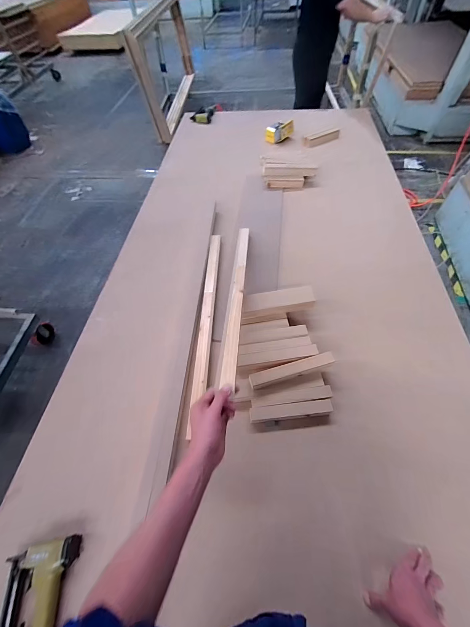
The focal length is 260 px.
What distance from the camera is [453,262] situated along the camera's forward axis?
1.81 meters

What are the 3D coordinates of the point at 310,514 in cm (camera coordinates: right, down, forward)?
(17.6, 46.9, 60.9)

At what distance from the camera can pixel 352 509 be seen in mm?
615

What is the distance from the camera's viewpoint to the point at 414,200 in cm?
220.0

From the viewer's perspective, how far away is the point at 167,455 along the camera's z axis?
0.63m

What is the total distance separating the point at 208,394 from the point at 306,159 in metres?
1.25

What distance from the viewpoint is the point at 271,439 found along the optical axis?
2.181ft

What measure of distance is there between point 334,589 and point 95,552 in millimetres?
505

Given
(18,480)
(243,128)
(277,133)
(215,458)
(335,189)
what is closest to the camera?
(215,458)

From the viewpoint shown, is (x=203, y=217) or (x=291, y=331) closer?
(x=291, y=331)

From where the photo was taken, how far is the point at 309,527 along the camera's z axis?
597 mm

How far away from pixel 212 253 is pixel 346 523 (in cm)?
87.7

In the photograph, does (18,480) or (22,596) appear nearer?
(22,596)

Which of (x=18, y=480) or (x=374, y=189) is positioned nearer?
(x=18, y=480)

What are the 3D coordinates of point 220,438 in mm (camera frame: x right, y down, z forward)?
(-26, 222, 464)

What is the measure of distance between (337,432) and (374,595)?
0.29 m

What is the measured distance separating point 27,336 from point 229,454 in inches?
56.47

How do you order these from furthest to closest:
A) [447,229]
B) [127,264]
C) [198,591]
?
[447,229] > [127,264] > [198,591]

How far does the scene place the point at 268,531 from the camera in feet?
1.94

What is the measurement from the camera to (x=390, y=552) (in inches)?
22.52

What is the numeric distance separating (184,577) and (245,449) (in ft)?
0.85

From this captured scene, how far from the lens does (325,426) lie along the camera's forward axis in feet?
2.24

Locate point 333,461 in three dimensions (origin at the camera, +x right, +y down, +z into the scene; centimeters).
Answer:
(24.9, 37.4, 65.7)
